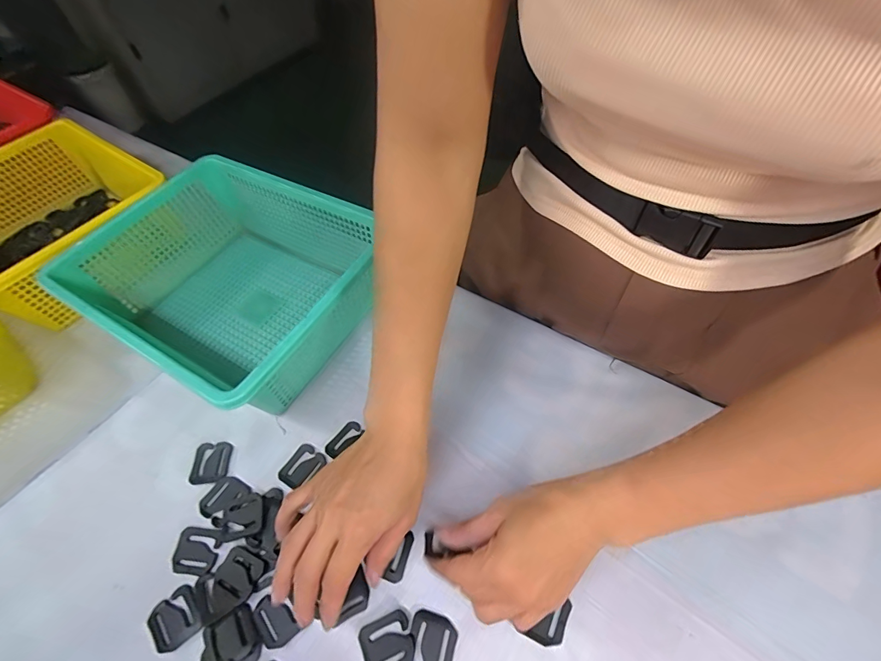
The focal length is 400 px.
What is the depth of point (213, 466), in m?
0.389
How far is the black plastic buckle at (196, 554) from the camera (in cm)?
34.7
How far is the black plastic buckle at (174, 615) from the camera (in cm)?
32.1
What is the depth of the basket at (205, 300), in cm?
45.6
